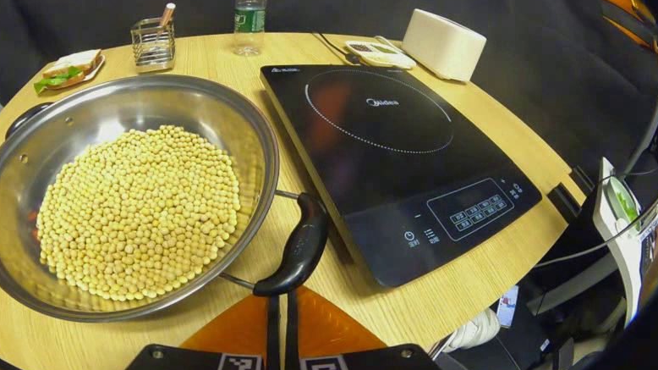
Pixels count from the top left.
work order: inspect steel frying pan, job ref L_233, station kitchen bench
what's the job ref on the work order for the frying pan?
the job ref is L_233.

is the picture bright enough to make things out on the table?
yes, it's well lit

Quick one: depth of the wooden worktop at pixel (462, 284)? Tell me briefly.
Estimated at 8.9 inches.

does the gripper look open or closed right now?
closed on the pan handle

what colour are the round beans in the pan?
they're a pale yellow.

